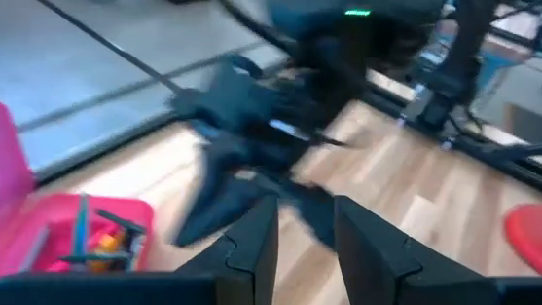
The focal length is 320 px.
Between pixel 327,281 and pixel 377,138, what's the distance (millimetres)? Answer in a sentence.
The direct distance between pixel 327,281 and pixel 377,138 works out to 355 millimetres.
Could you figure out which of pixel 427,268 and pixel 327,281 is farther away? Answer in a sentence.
As for pixel 427,268 and pixel 327,281, the farther away is pixel 327,281.
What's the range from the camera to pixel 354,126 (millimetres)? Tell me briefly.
In camera coordinates, pixel 354,126 has a depth of 672 millimetres.
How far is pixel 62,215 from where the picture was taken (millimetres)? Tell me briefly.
The distance between the lens and pixel 62,215 is 378 millimetres.
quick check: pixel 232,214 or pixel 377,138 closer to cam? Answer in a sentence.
In this photo, of pixel 232,214 and pixel 377,138, the one closer to the camera is pixel 232,214.
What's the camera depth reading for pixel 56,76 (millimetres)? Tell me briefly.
Looking through the camera, pixel 56,76 is about 2000 millimetres away.
